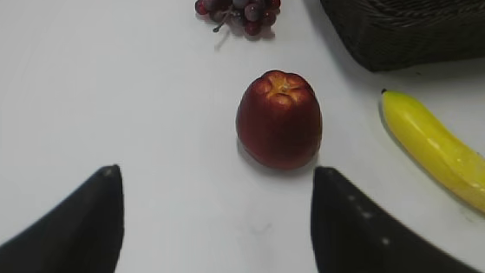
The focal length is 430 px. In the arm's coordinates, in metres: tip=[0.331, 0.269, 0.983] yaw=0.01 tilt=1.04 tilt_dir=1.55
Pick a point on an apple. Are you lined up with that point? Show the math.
Apple: at (279, 122)
Going straight down, the gripper lands: below the image
Offset right in the image ≈ 0.061 m
Offset up in the image ≈ 0.128 m
Image right, in the arm's axes = (cos(yaw), sin(yaw)) = (cos(0.01), sin(0.01)) = (1.000, 0.010)
Image up, in the arm's axes = (-sin(yaw), cos(yaw)) = (-0.010, 1.000)
Move = offset right * image right + offset up * image up = 0.061 * (1.000, 0.010) + 0.128 * (-0.010, 1.000) = (0.060, 0.129) m
New position = tip + move = (0.331, 0.269) + (0.060, 0.129) = (0.391, 0.398) m
Length of the move = sqrt(0.060^2 + 0.129^2) = 0.142 m
Lined up (within 0.02 m)? 0.142 >= 0.02, so no
